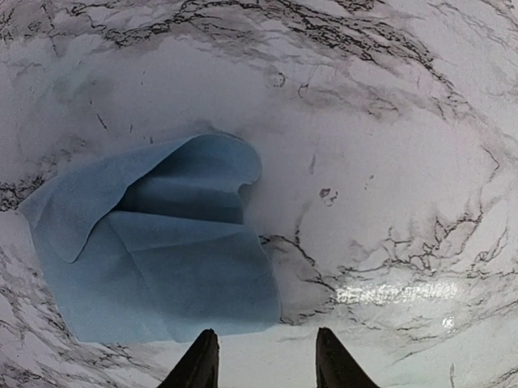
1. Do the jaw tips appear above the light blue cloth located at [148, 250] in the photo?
No
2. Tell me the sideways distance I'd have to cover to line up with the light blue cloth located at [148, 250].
5.1 centimeters to the left
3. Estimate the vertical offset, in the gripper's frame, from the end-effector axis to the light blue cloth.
2.1 centimeters up
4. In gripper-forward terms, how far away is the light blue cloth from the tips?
Approx. 2.9 centimeters
